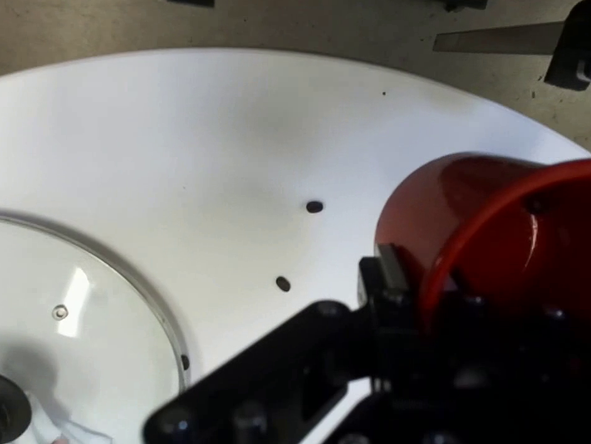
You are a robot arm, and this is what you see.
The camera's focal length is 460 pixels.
1. I want the one farther from the camera, the table at (x=218, y=153) or the red cup at (x=569, y=248).
table
2. What is the Euclidean distance between the table at (x=218, y=153) and point (x=237, y=207), in cm?
3.6
3. Compute the depth of point (x=237, y=207) in camera coordinates. (Unit: cm)
29.1
4. Estimate depth: point (x=220, y=21). (Unit: cm)
101.8
5. Please estimate how far point (x=185, y=217) lies from the red cup at (x=569, y=248). (Unit: cm)
21.2
6. What distance is there between point (x=108, y=77) and point (x=176, y=304), in cm?
14.9
7. Point (x=117, y=241) from point (x=416, y=255), distance, in cm?
21.9
8. Is it the case that point (x=185, y=217) lies farther from the camera than point (x=416, y=255)?
yes
